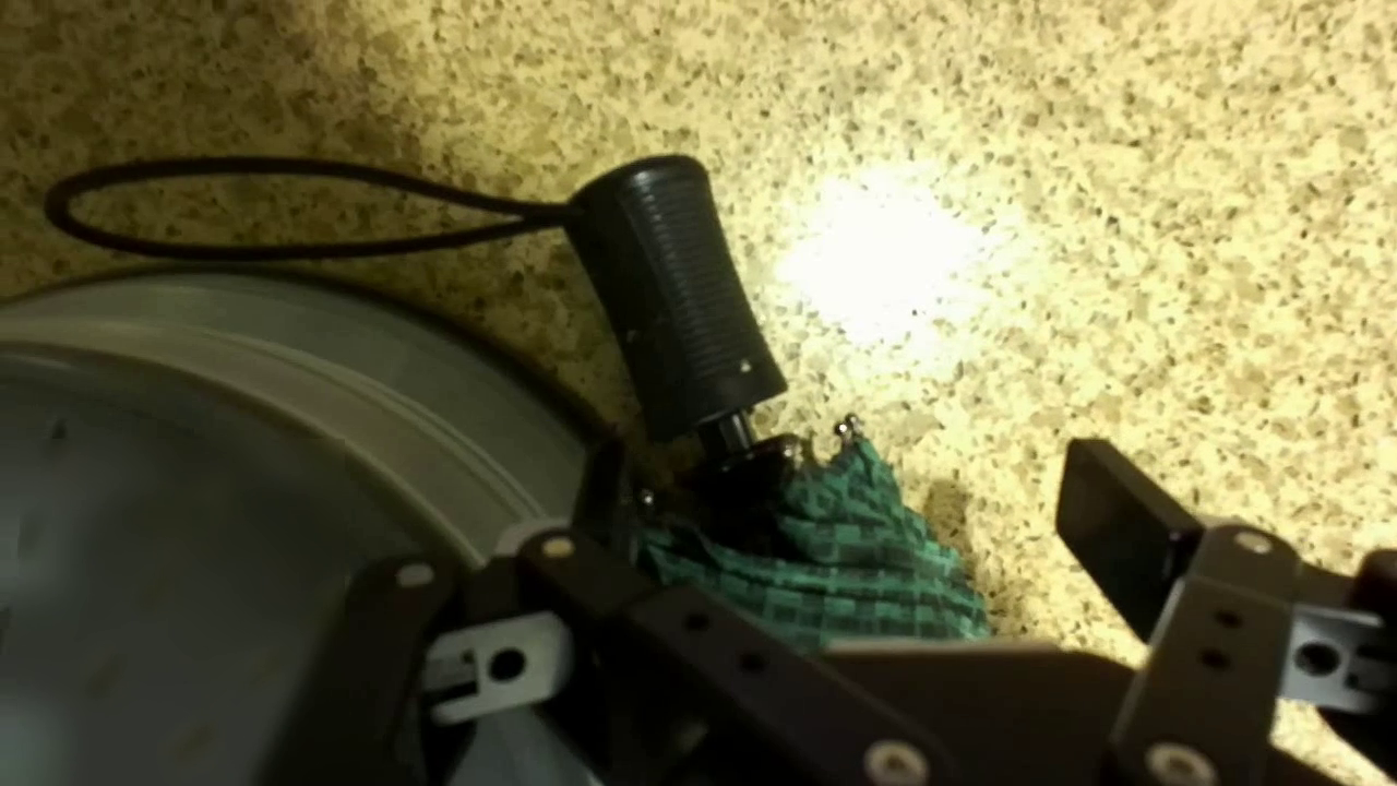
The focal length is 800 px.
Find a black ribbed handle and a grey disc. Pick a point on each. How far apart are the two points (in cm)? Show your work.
Black ribbed handle: pixel (647, 230), depth ≈ 16.8 cm
Grey disc: pixel (264, 435), depth ≈ 13.0 cm
Offset across the image ≈ 7.2 cm
Depth offset = 16.8 − 13.0 = 3.8 cm
Total distance = √(offset across the image² + depth offset²) = √(7.2² + 3.8²) = 8.1 cm
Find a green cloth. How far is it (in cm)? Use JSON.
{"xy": [875, 582], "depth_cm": 16.7}
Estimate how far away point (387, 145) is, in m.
0.206
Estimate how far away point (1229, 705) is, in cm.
7.7
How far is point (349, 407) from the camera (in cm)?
14.9
